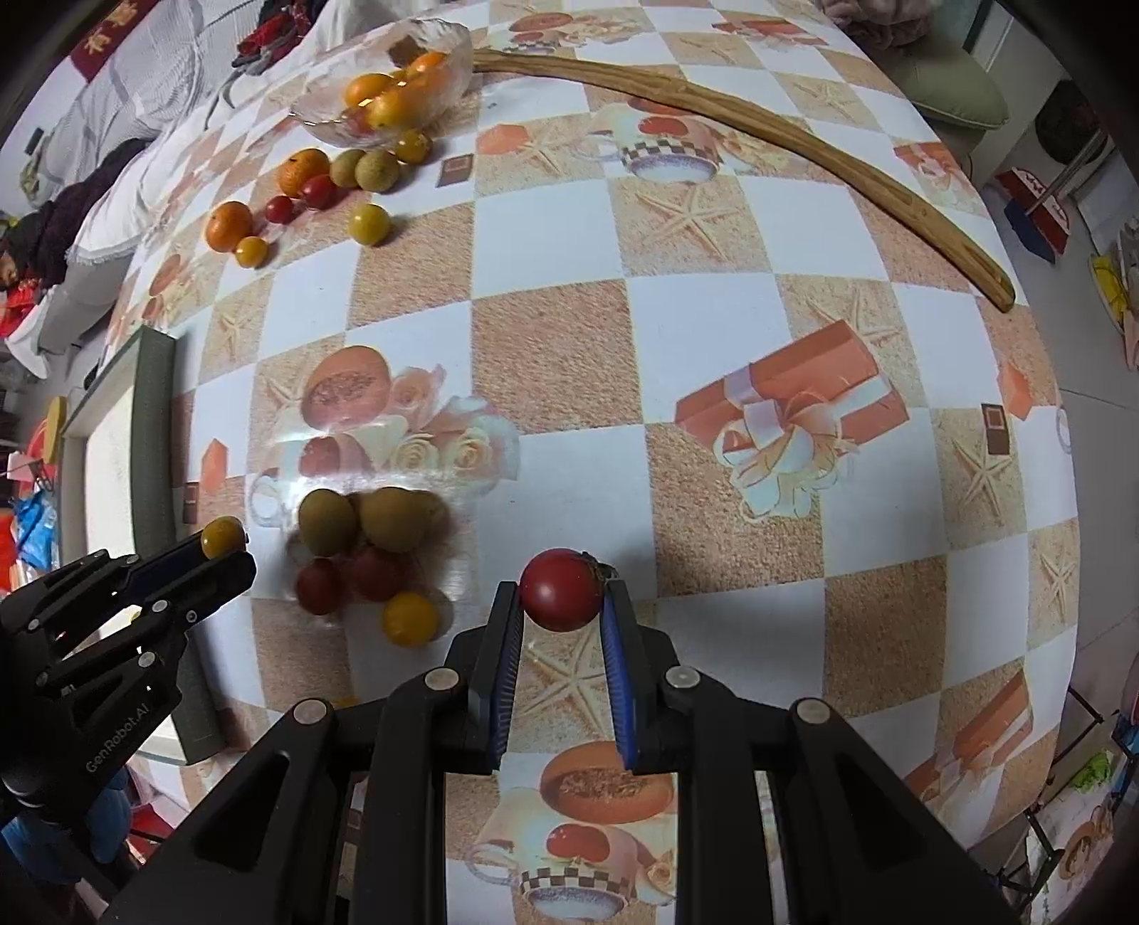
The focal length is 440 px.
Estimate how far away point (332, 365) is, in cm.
18.6
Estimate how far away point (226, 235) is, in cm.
19.7
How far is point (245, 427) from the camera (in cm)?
19.3
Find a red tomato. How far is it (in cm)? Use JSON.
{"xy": [561, 589], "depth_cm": 10.4}
